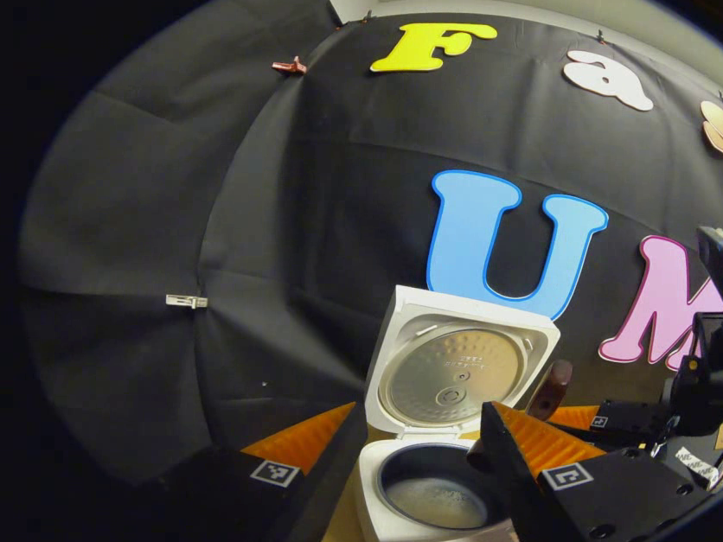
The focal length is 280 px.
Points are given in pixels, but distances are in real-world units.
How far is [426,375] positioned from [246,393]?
55.0 centimetres

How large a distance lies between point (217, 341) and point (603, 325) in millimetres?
837

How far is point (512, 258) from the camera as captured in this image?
43.1 cm

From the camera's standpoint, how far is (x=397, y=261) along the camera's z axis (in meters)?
0.529

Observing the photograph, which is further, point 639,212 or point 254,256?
point 254,256

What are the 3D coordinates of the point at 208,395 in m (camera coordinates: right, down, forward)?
(-0.420, 0.344, 0.573)

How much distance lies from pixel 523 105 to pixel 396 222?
1.306ft

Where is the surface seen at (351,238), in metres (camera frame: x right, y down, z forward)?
(-0.022, -0.077, 0.569)

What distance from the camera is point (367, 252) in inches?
21.93

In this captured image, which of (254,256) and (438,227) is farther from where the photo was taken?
(254,256)

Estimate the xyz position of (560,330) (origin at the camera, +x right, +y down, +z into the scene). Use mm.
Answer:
(360, 125, 399)

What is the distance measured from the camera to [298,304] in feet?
2.106

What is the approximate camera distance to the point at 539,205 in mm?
406

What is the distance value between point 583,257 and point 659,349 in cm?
31.6

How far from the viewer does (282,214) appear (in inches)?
24.28

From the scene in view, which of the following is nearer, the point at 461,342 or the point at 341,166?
the point at 461,342

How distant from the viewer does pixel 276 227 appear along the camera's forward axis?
0.620m

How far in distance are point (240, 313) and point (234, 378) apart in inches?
7.77

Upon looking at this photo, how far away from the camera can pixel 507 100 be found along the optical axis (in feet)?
1.369

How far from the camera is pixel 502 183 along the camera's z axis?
0.429 metres

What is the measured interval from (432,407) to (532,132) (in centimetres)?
59.2
